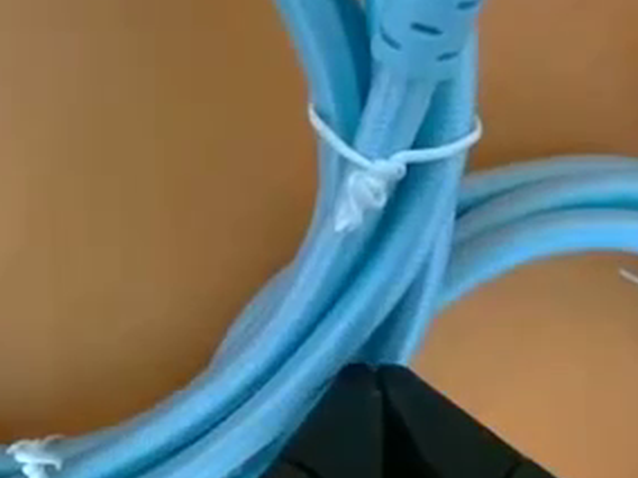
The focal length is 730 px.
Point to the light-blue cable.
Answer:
(356, 290)

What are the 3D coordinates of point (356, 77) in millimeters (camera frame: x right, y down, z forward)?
(5, -22, 99)

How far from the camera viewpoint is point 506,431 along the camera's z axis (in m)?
0.147

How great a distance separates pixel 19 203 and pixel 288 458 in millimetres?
69

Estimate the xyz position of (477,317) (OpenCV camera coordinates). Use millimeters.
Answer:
(30, 15, 138)

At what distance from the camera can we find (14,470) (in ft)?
0.378

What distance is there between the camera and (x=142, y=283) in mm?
125

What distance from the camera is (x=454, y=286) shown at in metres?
0.116

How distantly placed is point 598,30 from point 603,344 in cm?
6.1

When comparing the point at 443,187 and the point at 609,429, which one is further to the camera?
the point at 609,429

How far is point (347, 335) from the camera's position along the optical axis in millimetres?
103

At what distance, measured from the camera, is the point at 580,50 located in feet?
0.412

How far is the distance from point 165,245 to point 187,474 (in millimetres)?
39

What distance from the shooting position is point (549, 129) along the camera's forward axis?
12.9 centimetres

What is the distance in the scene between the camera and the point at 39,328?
0.124 m

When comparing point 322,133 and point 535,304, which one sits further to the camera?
point 535,304

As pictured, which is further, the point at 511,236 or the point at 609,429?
the point at 609,429
